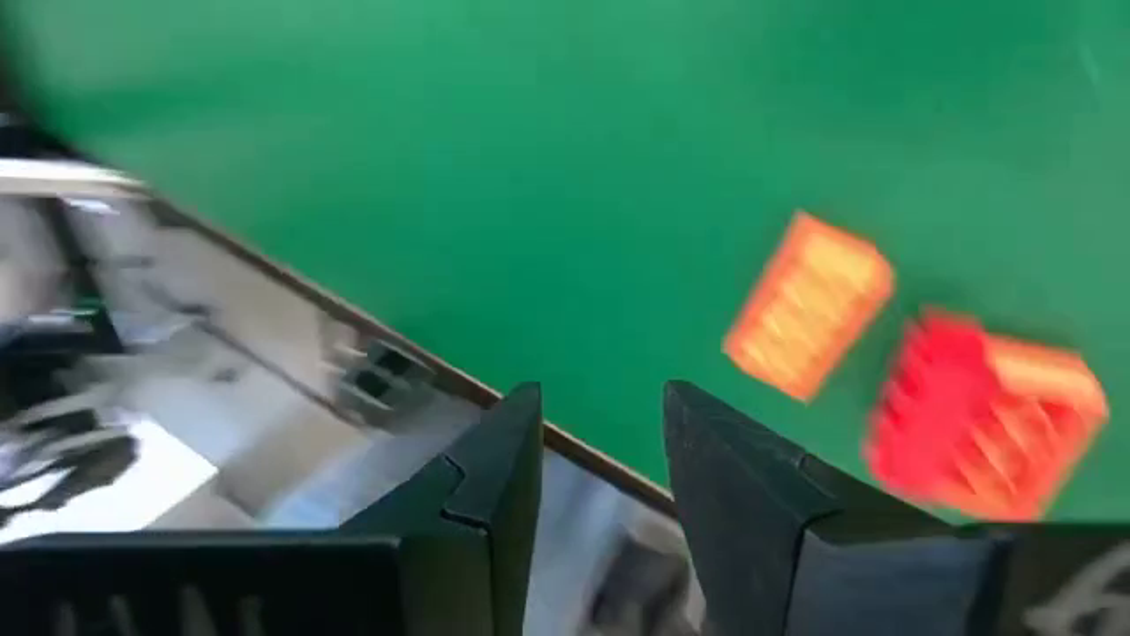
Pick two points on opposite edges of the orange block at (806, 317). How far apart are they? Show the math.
True size ~ 6.6 cm
Edges: (768, 384), (854, 236)
Apparent size = sqrt((854 - 768)**2 + (384 - 236)**2) = 171 px
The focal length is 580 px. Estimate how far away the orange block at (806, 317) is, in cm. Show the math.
Depth = focal length * true size / apparent size = 580 * 6.6 / 171 = 22.4 cm
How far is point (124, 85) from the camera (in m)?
0.402
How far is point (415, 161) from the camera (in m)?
0.300
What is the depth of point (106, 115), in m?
0.435
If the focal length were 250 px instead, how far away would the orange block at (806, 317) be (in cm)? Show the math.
Depth = focal length * true size / apparent size = 250 * 6.6 / 171 = 9.6 cm
